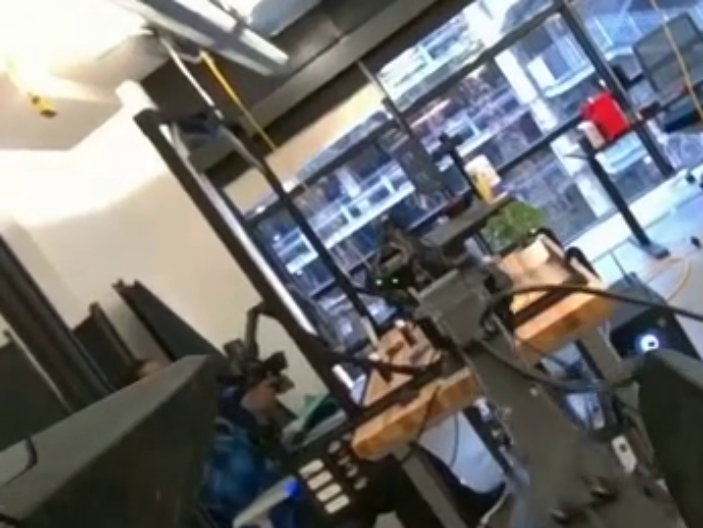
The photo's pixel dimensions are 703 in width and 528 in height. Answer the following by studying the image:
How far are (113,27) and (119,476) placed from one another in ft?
14.823

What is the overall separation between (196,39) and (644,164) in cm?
301.4

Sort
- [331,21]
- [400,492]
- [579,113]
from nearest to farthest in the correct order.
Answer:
[400,492] < [579,113] < [331,21]

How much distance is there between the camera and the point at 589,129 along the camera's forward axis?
13.785 feet

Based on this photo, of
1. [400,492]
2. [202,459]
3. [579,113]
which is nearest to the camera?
[202,459]

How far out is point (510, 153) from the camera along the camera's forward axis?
459.9 cm

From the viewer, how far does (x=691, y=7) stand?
425.7 cm

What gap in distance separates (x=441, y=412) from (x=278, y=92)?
362.5 centimetres

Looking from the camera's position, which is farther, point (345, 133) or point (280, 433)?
point (345, 133)

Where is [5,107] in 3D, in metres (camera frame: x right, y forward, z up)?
(-2.062, 4.049, 0.935)

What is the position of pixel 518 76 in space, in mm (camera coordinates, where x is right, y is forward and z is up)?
(1150, 4536, 1284)

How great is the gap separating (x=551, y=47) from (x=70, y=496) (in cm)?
485.5

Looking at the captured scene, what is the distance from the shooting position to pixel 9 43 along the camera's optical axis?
139.49 inches

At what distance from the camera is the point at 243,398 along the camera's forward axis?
2.055 m

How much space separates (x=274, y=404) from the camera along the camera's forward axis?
2032mm

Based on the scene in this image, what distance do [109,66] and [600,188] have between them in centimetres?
340.9

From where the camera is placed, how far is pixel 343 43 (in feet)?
15.473

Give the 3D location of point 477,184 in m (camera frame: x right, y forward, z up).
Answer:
(0.591, 3.086, 0.369)

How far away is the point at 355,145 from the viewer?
480.5 centimetres

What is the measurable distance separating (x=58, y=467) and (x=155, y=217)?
4.757 meters

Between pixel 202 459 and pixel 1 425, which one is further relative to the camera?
pixel 1 425

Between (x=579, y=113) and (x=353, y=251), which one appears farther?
(x=353, y=251)

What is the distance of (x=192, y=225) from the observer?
4.542m
